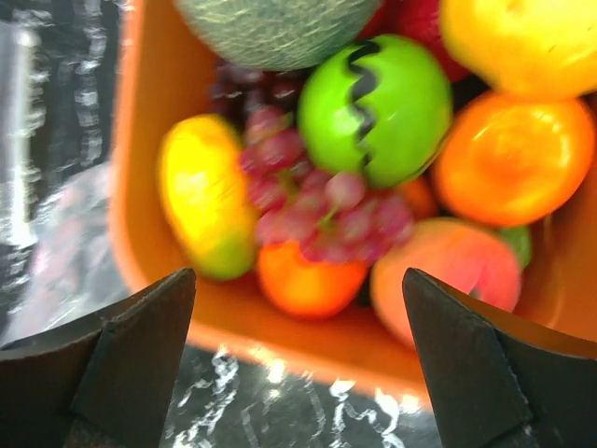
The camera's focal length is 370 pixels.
Question: Find the displacement vector from the gripper fingertips to the small green toy watermelon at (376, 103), in cm, with components along the camera axes, x right, y down, z forward.
Answer: (3.8, -8.0, 2.7)

